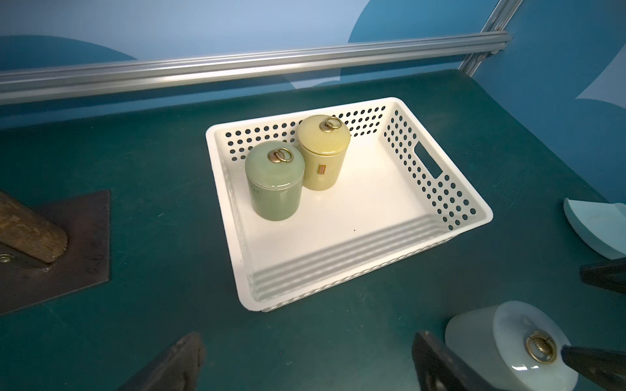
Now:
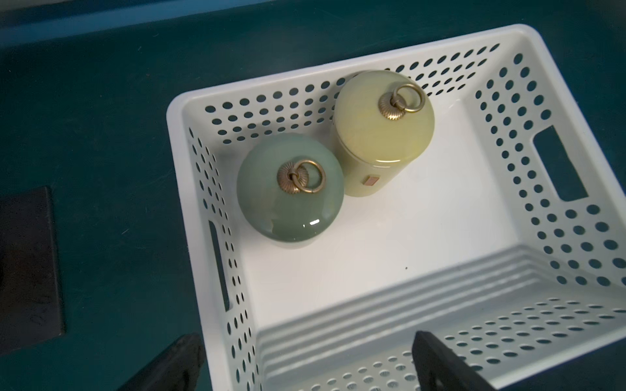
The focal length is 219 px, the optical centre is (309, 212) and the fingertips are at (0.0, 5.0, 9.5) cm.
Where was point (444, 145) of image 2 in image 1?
[371, 162]
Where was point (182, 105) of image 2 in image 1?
[213, 130]
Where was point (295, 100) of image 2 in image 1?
[276, 132]
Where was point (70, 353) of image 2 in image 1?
[112, 294]
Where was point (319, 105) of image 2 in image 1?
[290, 136]
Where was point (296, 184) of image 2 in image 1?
[278, 157]
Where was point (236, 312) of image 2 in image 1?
[244, 253]
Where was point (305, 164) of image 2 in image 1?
[282, 150]
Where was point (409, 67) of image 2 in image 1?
[338, 116]
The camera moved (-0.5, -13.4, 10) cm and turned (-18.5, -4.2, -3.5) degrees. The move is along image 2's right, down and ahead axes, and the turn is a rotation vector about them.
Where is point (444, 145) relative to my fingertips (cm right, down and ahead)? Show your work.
In image 1: (371, 162)
Lens distortion: small
Corrected for the turn = (371, 162) rotated by (18.5, 4.2, 3.5) degrees = (405, 81)
Parallax in y = 81 - 145 = -64 px
Pixels from centre = 81 - 212 = -131 px
Depth = (focal length * move down - pixels from centre * move ahead) / parallax = (219 * (-13.4) - (-131) * 10) / (-64) = (-2934.6 - (-1310)) / (-64) = -1624.6 / (-64) = 25.4 cm
Right of the camera: about 15.8 cm
Down from the camera: about -7.3 cm
From the fingertips = (right, down, depth) - fingertips = (15.8, -7.3, 25.4) - (0.0, 5.0, 9.5) = (15.8, -12.3, 15.9) cm
If I closed now, would that point be between the fingertips? no
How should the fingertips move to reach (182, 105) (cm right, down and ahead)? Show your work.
In image 1: (213, 130)
Lens distortion: small, but non-square pixels can throw off triangulation
Depth: about 17.1 cm
Right of the camera: about -9.9 cm
Down from the camera: about -7.9 cm
From the fingertips = (right, down, depth) - fingertips = (-9.9, -7.9, 17.1) - (0.0, 5.0, 9.5) = (-9.9, -12.9, 7.6) cm
If I closed now, would that point be between the fingertips? no
